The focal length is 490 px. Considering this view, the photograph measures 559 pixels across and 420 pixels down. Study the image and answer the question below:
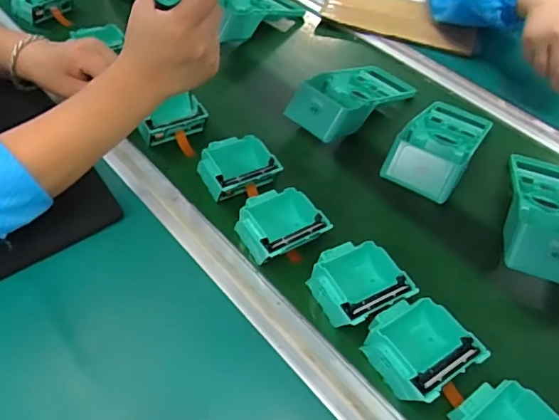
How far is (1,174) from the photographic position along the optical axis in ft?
1.394

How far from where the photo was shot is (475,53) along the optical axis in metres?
0.756

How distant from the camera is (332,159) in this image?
597mm

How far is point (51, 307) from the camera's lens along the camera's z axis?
0.440 metres

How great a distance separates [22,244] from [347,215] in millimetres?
331

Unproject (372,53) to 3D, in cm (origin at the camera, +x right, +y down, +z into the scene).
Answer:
(14.5, -24.5, 76.4)

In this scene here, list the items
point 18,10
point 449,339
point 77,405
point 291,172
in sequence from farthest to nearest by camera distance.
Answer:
1. point 18,10
2. point 291,172
3. point 449,339
4. point 77,405

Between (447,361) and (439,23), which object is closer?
(447,361)

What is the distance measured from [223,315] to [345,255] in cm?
12.7

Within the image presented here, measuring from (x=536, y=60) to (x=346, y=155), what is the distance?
28.0 cm

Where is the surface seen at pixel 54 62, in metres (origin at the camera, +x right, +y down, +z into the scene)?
(-0.258, -0.169, 0.561)

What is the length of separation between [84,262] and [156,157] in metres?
0.159

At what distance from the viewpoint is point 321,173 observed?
0.570 meters

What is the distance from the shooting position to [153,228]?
0.502 metres

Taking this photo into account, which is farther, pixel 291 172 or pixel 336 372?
pixel 291 172

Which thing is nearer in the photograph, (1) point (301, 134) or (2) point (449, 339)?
(2) point (449, 339)

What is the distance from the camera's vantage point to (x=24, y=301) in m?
0.439

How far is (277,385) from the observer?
408 millimetres

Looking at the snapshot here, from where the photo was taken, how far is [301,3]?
81.9cm

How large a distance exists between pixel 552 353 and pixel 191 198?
0.389 m

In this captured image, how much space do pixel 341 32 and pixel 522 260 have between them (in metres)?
0.486

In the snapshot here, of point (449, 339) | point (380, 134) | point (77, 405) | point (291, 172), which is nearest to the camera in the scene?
point (77, 405)

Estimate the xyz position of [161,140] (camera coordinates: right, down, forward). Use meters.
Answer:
(-0.142, -0.083, 0.589)
